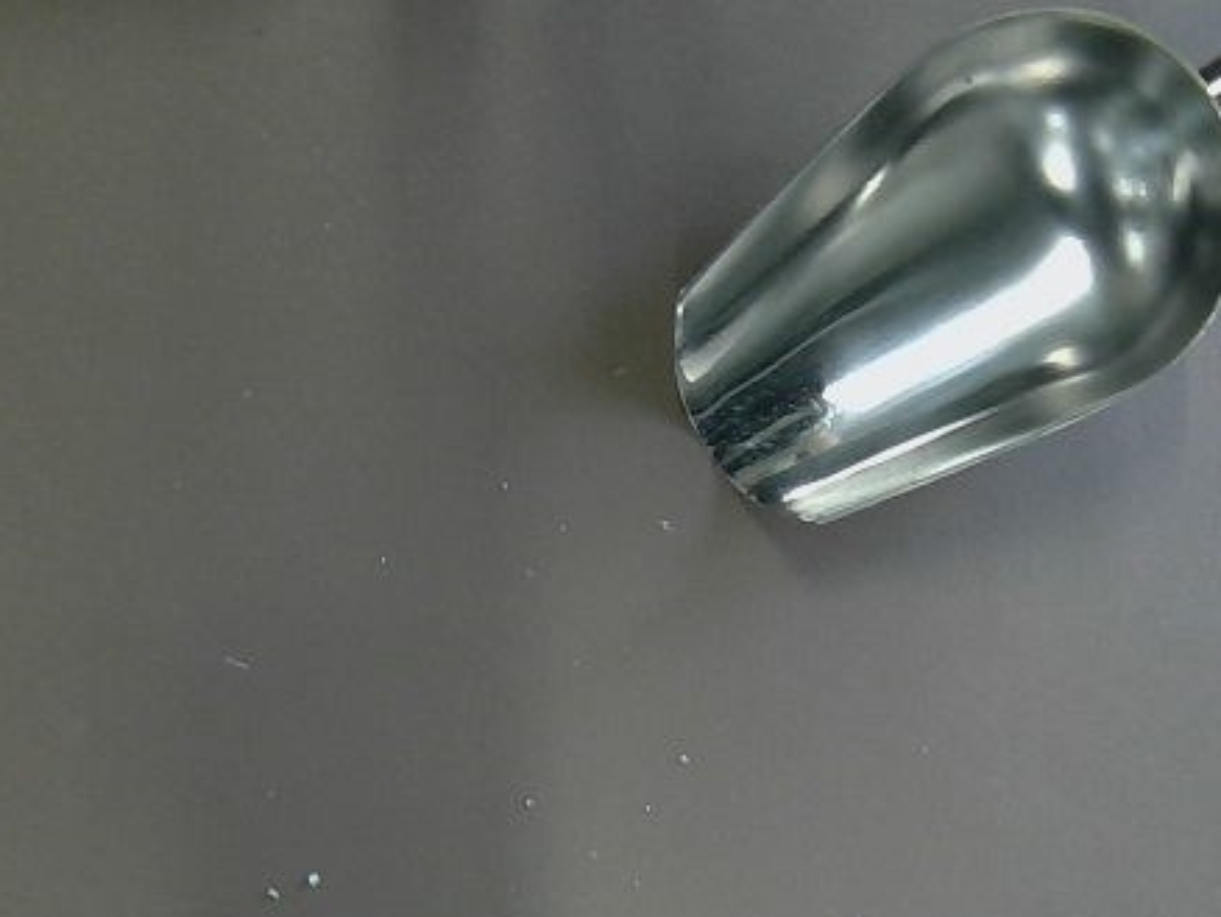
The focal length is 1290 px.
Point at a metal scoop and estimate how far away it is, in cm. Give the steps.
Position in the image: (968, 257)
Opposite edges: (979, 28), (1217, 305)
Size in the image = sqrt((1217 - 979)**2 + (305 - 28)**2) = 365 px
Actual size ~ 9.0 cm
Depth = focal length * actual size / size in the image = 1290 * 9.0 / 365 = 31.8 cm
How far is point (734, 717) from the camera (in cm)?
34.8
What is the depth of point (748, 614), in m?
0.349
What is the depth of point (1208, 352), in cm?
35.6
